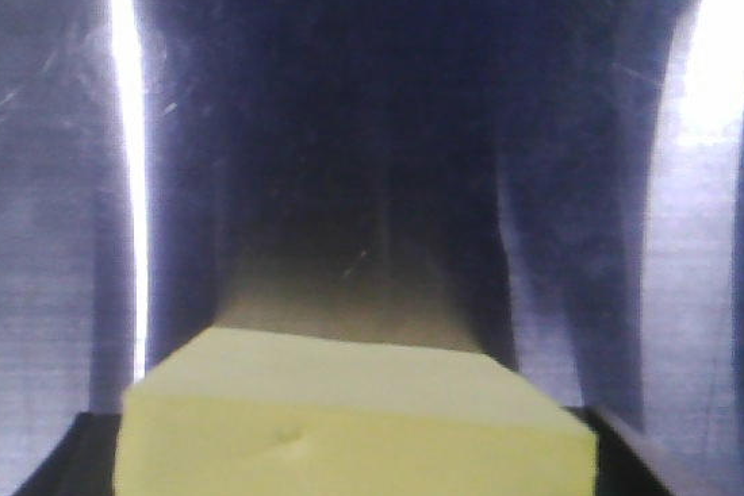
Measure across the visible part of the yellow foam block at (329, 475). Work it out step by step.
Real size ≈ 5.4 cm
Endpoints: (115, 475), (593, 475)
Size in the image = 593 - 115 = 478 px
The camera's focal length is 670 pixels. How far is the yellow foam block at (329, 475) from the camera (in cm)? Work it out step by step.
Distance from the camera = focal length · real size / size in the image = 670 · 5.4 / 478 = 7.6 cm
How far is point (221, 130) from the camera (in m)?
0.145
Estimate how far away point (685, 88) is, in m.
0.145
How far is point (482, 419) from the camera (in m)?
0.077
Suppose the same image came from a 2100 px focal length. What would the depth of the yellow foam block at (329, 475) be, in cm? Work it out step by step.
Distance from the camera = focal length · real size / size in the image = 2100 · 5.4 / 478 = 23.7 cm
